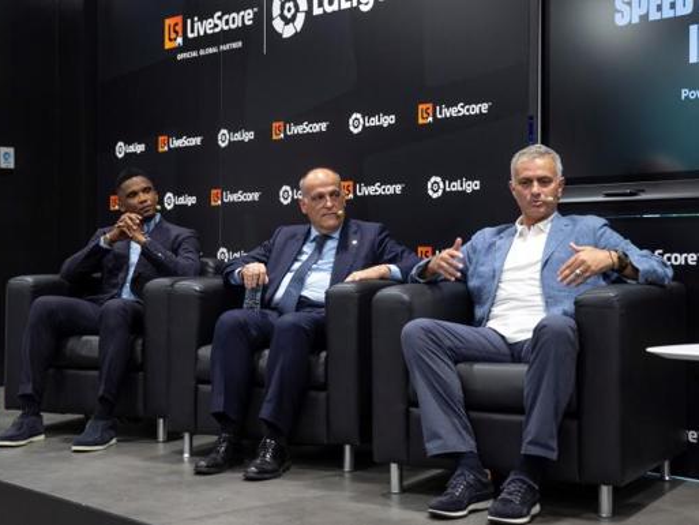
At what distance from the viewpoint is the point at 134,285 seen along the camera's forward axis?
461 cm

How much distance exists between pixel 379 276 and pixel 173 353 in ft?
2.94

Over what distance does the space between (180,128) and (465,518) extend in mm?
3435

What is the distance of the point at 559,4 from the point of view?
380 cm

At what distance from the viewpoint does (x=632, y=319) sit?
118 inches

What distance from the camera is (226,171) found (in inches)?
215

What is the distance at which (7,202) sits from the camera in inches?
249

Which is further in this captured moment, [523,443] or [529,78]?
[529,78]

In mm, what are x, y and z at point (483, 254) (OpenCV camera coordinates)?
(474, -29, 3590)

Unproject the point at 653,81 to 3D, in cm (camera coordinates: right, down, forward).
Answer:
(106, -63, 353)

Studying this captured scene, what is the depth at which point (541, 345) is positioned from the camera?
2.92 metres

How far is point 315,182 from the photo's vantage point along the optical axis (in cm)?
411

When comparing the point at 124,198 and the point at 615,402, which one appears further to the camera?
the point at 124,198

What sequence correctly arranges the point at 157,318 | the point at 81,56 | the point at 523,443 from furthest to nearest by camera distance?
the point at 81,56 > the point at 157,318 > the point at 523,443

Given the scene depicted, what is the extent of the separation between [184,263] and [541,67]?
1.76m

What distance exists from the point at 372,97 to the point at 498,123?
74 centimetres

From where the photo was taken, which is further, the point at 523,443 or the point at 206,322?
the point at 206,322

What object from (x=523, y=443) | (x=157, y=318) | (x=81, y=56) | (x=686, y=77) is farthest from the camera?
(x=81, y=56)

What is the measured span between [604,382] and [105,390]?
2136 millimetres

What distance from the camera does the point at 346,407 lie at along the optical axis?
357 cm

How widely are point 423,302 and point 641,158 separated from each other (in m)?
0.94

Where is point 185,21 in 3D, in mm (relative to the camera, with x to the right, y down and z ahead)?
(-928, -1369, 5739)

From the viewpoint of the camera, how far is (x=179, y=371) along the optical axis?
13.1ft
